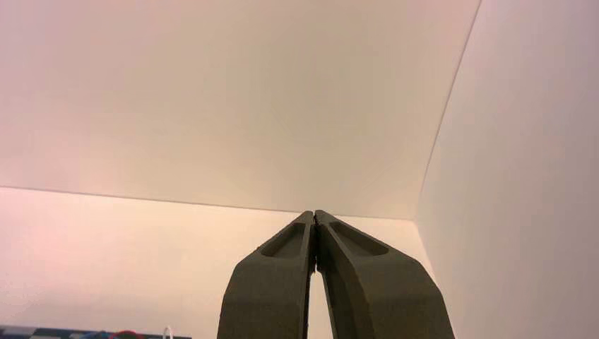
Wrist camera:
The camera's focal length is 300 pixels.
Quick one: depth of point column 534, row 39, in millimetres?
Around 396 mm
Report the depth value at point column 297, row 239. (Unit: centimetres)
Around 10.3 cm
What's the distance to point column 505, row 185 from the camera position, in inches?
Around 16.8 in
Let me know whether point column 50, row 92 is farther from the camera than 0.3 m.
Yes
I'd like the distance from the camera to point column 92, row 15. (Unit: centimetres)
Around 53.7 cm
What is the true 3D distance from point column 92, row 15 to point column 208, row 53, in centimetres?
Around 21.4 cm
